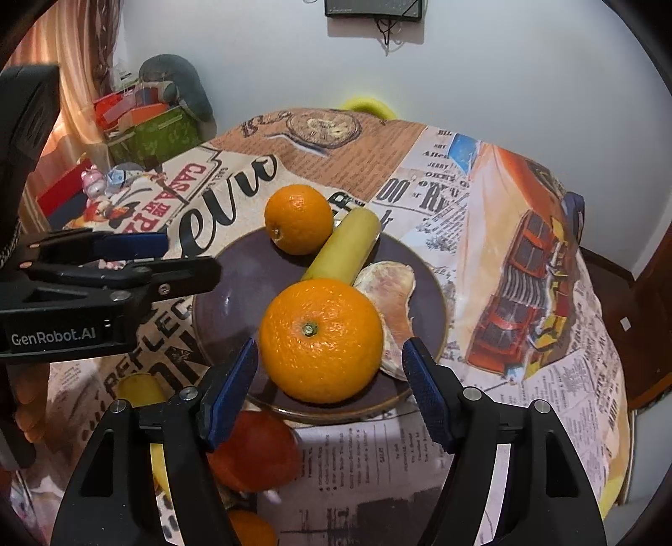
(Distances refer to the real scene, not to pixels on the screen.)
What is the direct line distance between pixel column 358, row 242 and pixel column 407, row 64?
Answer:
109.1 centimeters
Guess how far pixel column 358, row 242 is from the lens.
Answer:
20.7 centimeters
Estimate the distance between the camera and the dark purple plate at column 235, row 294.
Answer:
19.8 centimeters
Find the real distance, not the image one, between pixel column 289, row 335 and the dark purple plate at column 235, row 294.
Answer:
9.9 centimeters
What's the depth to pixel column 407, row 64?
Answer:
78.0 centimeters
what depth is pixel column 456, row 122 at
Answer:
90.0 centimeters
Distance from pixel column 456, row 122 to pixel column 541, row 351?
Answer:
113.1 centimeters
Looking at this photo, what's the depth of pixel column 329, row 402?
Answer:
12.1 centimeters
